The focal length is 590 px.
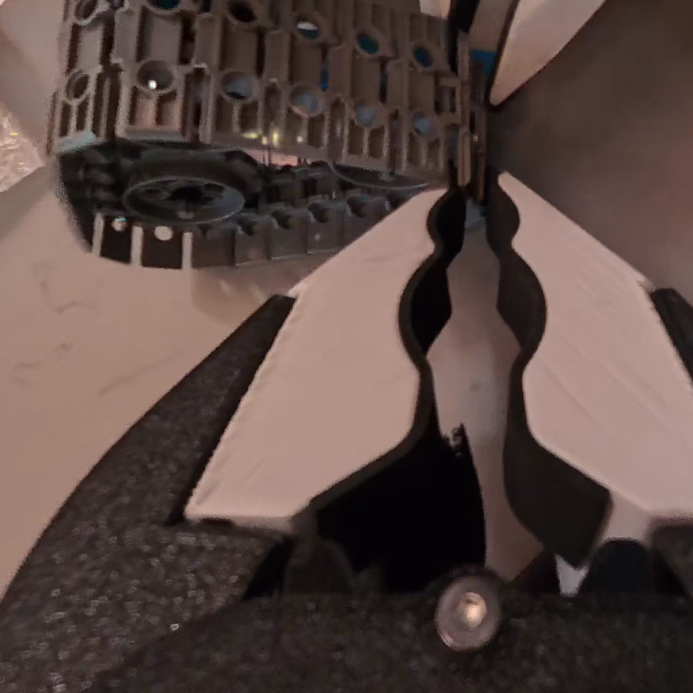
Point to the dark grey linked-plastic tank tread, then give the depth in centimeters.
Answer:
(261, 54), 10.6 centimeters

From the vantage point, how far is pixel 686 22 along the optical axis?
137 millimetres

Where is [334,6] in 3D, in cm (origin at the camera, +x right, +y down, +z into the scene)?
(-0.2, -6.8, 10.9)

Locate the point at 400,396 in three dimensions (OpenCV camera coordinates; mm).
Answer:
(8, 6, 80)

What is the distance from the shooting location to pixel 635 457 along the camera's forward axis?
6.7 centimetres

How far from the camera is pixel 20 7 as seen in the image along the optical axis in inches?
9.63

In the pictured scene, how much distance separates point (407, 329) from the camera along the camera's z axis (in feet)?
0.291

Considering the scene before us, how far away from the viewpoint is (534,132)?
0.509ft

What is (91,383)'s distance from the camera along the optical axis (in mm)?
211

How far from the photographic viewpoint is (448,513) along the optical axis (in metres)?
0.159

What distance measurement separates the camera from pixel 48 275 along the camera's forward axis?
0.732 feet
